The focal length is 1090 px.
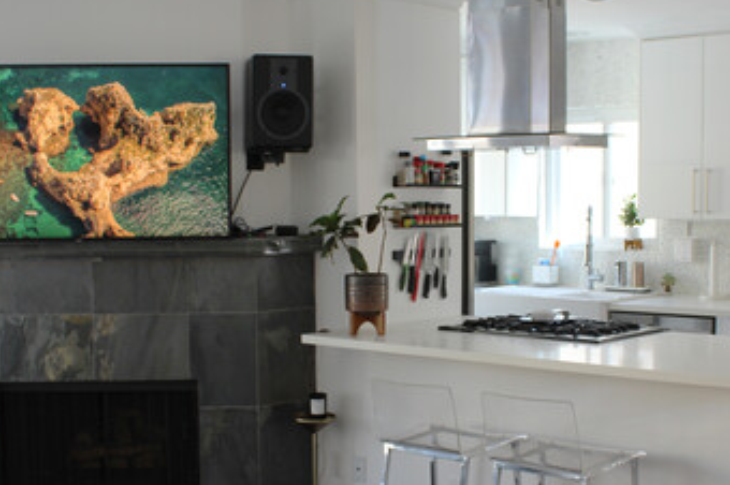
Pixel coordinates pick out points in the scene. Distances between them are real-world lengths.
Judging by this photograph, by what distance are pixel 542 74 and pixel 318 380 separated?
5.90 feet

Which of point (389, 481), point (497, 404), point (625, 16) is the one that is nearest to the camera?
point (497, 404)

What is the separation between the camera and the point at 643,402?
13.4 ft

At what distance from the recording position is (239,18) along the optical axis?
5.15 metres

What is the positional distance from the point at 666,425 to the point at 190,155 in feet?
8.05

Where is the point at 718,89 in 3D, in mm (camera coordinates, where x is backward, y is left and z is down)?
(-6158, -2012, -873)

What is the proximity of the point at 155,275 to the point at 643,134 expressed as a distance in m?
3.10

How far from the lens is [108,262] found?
198 inches

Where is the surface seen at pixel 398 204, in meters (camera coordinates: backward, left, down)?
(-5.22, -0.16, -0.18)

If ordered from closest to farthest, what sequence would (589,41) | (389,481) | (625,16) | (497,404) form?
(497,404)
(389,481)
(625,16)
(589,41)

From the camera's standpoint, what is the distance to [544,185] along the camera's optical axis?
751 centimetres

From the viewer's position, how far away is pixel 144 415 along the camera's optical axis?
5138mm

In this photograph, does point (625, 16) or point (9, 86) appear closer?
point (9, 86)

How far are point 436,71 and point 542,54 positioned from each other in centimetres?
88

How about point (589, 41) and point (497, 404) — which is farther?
point (589, 41)

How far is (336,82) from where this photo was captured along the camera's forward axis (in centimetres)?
516

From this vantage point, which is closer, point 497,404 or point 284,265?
point 497,404

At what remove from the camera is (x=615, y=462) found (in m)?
3.83

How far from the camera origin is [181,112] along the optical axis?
5.03 metres

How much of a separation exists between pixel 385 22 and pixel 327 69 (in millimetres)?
355

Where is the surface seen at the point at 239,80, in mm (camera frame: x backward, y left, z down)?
(-5164, 583, -754)

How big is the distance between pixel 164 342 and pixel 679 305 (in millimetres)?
2906

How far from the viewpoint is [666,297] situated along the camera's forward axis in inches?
256
